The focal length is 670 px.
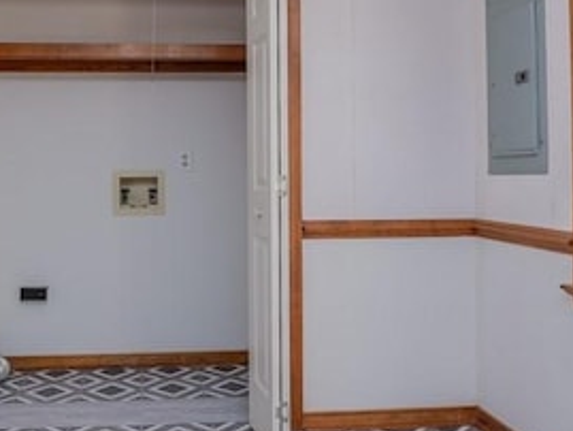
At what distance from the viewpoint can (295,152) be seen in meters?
2.91

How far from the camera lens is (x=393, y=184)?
307 centimetres

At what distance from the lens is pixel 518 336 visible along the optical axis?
289cm

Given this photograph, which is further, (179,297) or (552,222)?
(179,297)

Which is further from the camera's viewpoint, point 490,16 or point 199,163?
point 199,163

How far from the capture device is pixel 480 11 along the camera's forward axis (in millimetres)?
3055

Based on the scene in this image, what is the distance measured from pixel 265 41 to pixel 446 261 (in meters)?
1.28

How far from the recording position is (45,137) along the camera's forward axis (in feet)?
12.3

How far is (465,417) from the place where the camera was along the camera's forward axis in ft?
10.5

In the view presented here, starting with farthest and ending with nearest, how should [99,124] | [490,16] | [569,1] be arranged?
1. [99,124]
2. [490,16]
3. [569,1]

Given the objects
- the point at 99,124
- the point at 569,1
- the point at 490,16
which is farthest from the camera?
the point at 99,124

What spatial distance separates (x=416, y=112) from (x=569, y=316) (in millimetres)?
1039

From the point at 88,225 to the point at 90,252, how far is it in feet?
0.53

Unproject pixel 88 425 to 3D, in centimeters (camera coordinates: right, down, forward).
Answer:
(-88, 92, 296)

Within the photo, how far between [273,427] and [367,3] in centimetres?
182

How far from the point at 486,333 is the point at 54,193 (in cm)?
238

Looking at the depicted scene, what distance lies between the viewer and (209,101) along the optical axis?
3.92 m

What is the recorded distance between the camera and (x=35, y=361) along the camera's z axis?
3767 mm

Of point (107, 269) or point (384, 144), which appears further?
point (107, 269)

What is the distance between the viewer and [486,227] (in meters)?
3.06

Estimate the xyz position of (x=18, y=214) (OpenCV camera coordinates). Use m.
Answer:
(-1.56, 0.00, 3.74)

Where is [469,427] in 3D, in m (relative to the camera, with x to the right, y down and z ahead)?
(0.77, 0.91, 3.17)

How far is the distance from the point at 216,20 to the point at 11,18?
118 cm
